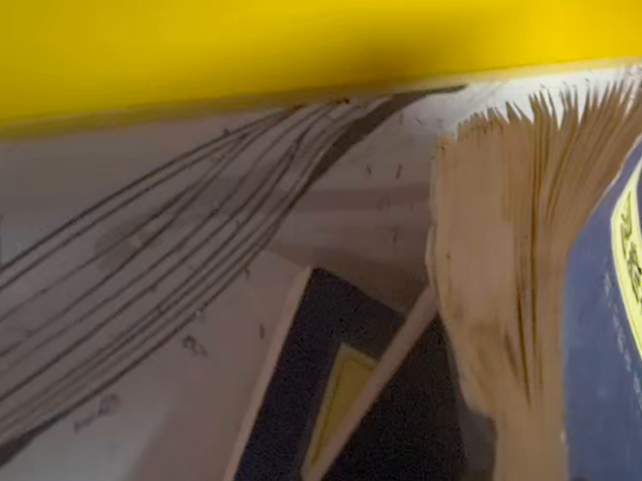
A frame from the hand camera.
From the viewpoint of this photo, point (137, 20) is 187 millimetres away.
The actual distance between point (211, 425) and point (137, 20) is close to 98 millimetres.
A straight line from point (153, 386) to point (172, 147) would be 57 millimetres long.
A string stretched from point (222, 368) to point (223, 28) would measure 86 millimetres.
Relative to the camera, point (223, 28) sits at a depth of 195 millimetres.
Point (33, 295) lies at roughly 178 millimetres from the camera.
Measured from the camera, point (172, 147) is 195 millimetres away.
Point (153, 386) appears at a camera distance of 181 millimetres.
